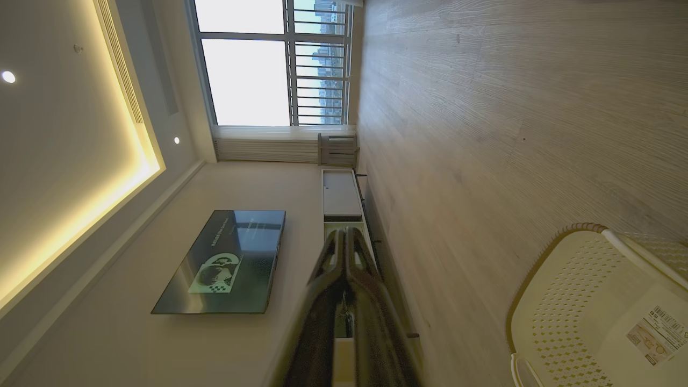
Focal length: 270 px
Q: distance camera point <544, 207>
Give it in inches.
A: It's about 23.5 inches away.
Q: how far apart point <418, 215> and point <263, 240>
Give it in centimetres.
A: I'd say 143.5 centimetres.
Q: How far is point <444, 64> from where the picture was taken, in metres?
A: About 1.091 metres from the camera.
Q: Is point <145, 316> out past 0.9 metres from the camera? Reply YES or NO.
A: YES
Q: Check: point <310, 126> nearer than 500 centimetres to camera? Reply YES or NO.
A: YES
